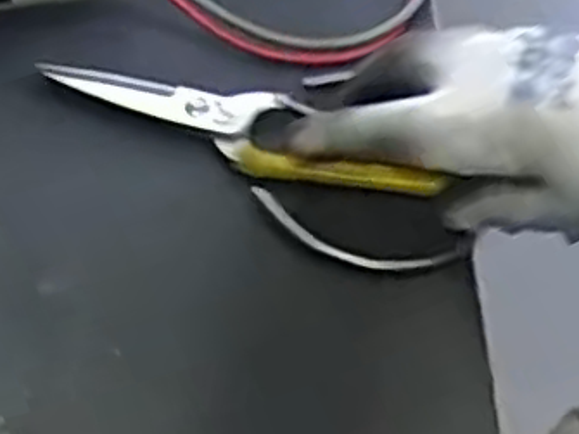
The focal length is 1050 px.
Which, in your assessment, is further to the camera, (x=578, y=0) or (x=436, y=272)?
(x=578, y=0)

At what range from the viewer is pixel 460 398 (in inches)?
14.76

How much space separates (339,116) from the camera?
396mm

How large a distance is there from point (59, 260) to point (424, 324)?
0.461ft

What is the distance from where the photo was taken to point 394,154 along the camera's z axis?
38.6 cm

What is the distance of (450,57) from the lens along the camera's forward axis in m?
0.39

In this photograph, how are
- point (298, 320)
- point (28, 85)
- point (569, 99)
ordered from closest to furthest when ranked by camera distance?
point (569, 99)
point (298, 320)
point (28, 85)

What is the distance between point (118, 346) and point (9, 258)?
0.191ft

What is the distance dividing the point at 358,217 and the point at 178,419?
4.33 inches

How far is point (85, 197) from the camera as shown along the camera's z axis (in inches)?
16.42

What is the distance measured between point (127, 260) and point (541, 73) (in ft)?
0.55

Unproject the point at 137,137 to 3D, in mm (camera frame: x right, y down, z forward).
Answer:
(-64, -33, 436)

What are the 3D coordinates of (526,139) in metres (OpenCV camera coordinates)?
(0.077, -0.026, 0.355)

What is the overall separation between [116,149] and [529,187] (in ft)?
0.55

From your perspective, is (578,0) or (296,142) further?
(578,0)

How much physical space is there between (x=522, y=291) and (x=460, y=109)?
0.730ft

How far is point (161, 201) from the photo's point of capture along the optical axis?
0.42 meters

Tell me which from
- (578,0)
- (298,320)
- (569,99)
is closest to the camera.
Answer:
(569,99)

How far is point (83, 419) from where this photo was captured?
0.37 metres

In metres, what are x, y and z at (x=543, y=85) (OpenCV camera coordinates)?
(0.084, -0.044, 0.360)

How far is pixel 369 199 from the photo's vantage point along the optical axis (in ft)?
1.38

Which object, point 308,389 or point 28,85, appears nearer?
point 308,389

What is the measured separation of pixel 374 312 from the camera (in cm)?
39.5
